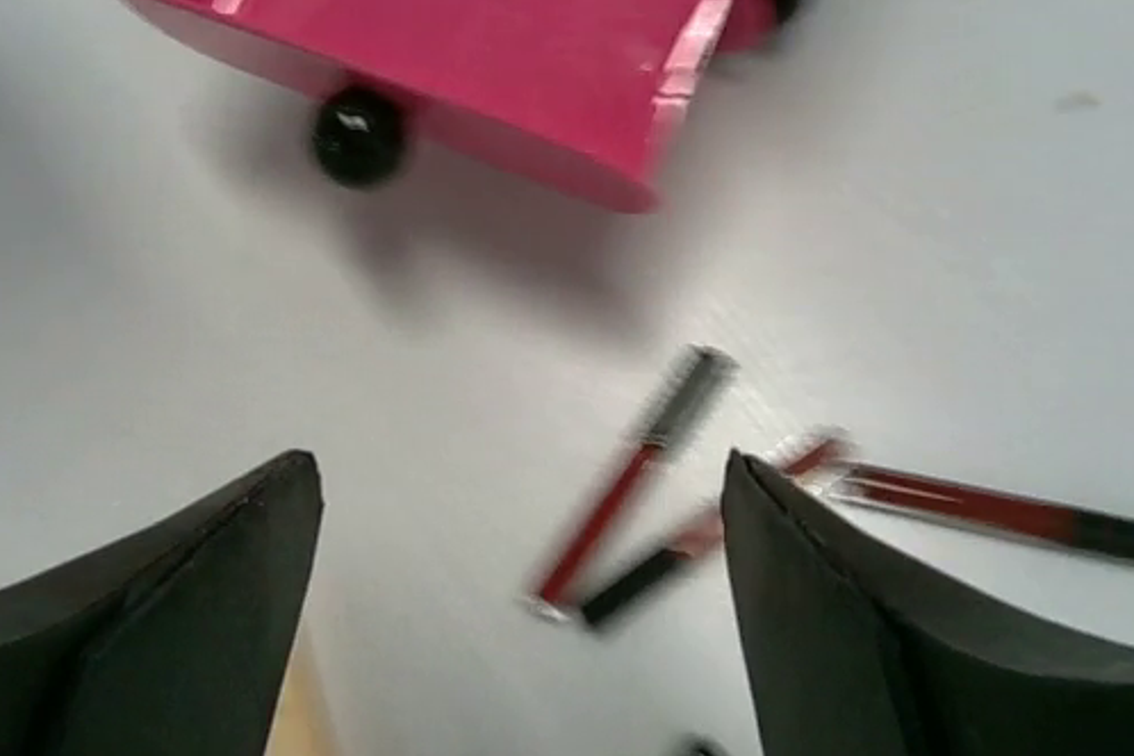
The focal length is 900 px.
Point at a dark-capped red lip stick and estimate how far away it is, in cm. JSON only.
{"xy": [702, 372], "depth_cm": 30.5}
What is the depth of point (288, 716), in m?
0.291
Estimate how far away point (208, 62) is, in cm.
35.8
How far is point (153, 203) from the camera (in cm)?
34.6
